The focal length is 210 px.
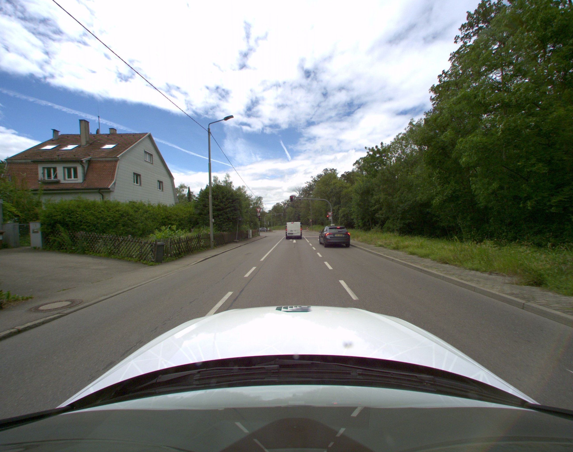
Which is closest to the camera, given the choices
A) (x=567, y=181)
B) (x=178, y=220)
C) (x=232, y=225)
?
(x=567, y=181)

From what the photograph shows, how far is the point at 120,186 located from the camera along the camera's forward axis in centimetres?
2013

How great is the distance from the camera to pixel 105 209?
462 inches

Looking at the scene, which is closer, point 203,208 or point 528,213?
point 528,213

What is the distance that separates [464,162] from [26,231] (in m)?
24.0

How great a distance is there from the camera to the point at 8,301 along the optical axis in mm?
4488

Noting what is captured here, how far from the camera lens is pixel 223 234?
17.9 m

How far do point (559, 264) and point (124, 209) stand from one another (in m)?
17.7

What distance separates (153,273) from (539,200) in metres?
16.0

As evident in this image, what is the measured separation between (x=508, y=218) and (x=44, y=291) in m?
18.6

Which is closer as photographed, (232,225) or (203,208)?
(203,208)

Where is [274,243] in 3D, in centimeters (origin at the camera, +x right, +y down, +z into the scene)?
(-157, 173, 2036)

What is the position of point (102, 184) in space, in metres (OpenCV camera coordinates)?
(-16.56, -3.52, 18.85)

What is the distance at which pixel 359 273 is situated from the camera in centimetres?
675

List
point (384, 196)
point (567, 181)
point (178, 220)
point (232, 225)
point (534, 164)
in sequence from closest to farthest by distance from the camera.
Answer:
point (567, 181) < point (534, 164) < point (178, 220) < point (232, 225) < point (384, 196)

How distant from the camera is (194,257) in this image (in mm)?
11125

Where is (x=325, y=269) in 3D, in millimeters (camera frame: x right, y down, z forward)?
(1224, 1560, 7583)

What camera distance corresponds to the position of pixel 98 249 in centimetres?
1032

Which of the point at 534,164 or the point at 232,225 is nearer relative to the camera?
the point at 534,164

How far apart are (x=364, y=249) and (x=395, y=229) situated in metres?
11.0

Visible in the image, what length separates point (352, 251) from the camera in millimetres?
12710

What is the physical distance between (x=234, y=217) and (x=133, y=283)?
14.0 meters

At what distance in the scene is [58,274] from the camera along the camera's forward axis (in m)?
6.98
